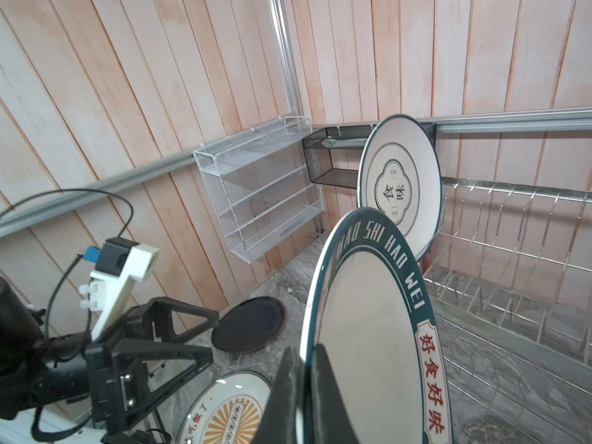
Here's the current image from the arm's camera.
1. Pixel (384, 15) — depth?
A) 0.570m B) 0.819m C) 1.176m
A
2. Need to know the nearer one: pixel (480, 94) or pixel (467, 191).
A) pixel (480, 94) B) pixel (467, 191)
A
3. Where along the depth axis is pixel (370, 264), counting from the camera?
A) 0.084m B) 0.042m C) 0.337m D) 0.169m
D
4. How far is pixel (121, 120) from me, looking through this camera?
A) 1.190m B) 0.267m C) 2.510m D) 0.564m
D
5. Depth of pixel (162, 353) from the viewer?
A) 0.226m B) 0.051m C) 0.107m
A
